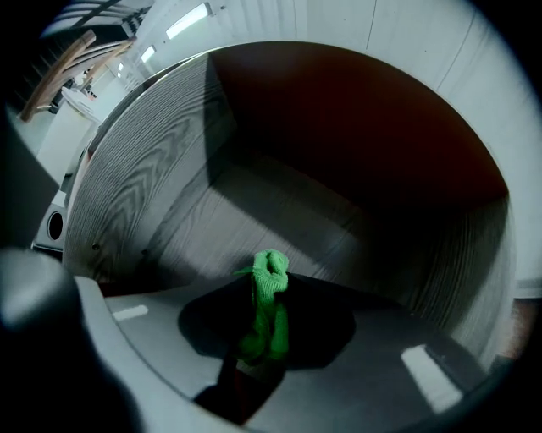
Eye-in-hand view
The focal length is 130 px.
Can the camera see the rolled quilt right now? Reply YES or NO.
NO
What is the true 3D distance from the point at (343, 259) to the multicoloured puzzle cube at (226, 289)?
multicoloured puzzle cube not visible
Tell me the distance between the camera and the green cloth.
76 mm
